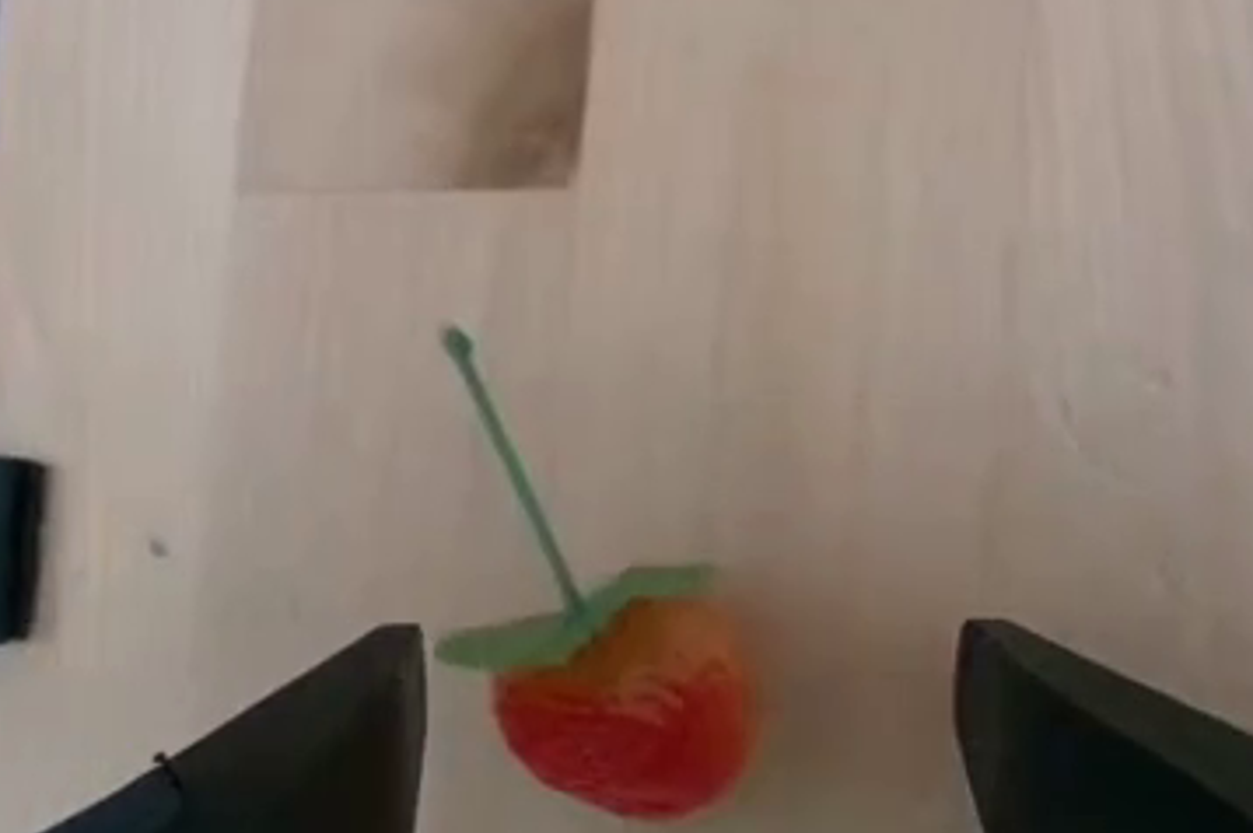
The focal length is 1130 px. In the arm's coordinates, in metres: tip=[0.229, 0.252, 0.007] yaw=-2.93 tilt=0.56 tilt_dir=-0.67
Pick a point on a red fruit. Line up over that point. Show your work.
Red fruit: pixel (624, 719)
Where the gripper would land: (684, 665)
Gap right in the picture ≈ -0.005 m
Gap up in the picture ≈ -0.005 m
Picture right, in the arm's axes = (cos(yaw), sin(yaw)) = (cos(-2.93), sin(-2.93)) = (-0.978, -0.210)
Picture up, in the arm's axes = (-sin(yaw), cos(yaw)) = (0.210, -0.978)
Move = gap right × picture right + gap up × picture up = -0.005 × (-0.978, -0.210) + (-0.005) × (0.210, -0.978) = (0.004, 0.006) m
New position = tip + move = (0.229, 0.252) + (0.004, 0.006) = (0.233, 0.258) m
Distance to move = √(0.004² + 0.006²) = 0.007 m
Lined up to begin with (within 0.02 m)? 0.007 < 0.02, so yes
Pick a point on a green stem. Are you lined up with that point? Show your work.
Green stem: pixel (453, 334)
Where the gripper would land: (684, 665)
Gap right in the picture ≈ -0.032 m
Gap up in the picture ≈ 0.037 m
Picture right, in the arm's axes = (cos(yaw), sin(yaw)) = (cos(-2.93), sin(-2.93)) = (-0.978, -0.210)
Picture up, in the arm's axes = (-sin(yaw), cos(yaw)) = (0.210, -0.978)
Move = gap right × picture right + gap up × picture up = -0.032 × (-0.978, -0.210) + 0.037 × (0.210, -0.978) = (0.039, -0.029) m
New position = tip + move = (0.229, 0.252) + (0.039, -0.029) = (0.268, 0.223) m
Distance to move = √(0.039² + (-0.029)²) = 0.049 m
Lined up (within 0.02 m)? 0.049 ≥ 0.02, so no
